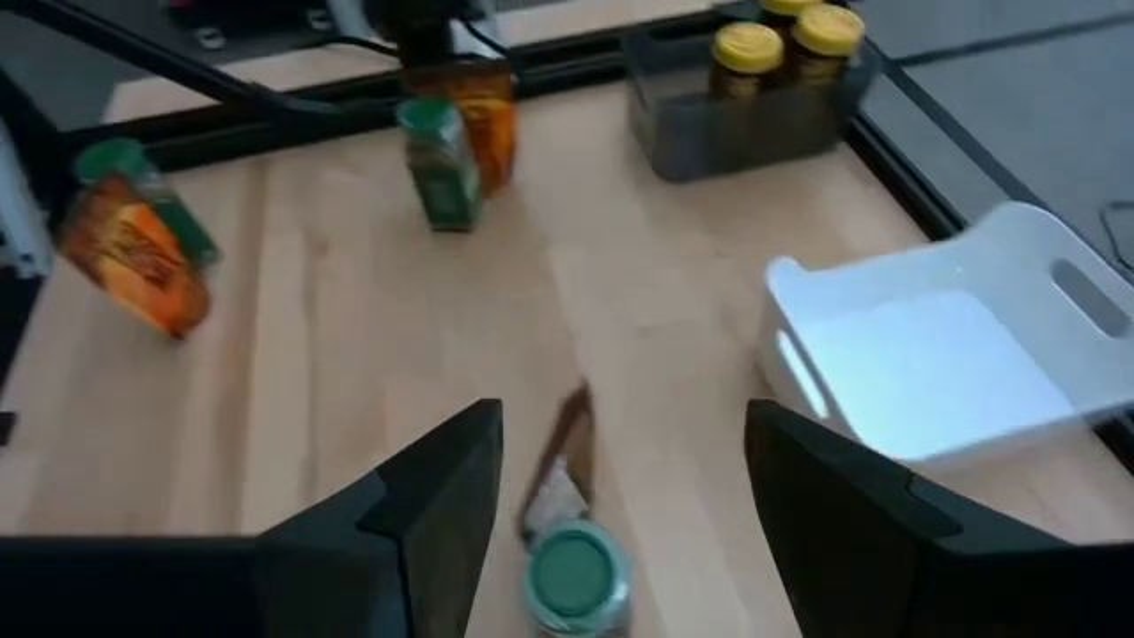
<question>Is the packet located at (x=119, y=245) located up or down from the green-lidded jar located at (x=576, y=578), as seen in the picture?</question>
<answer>Up.</answer>
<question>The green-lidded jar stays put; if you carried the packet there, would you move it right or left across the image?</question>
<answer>Right.</answer>
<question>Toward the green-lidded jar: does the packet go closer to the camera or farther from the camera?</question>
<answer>Closer.</answer>
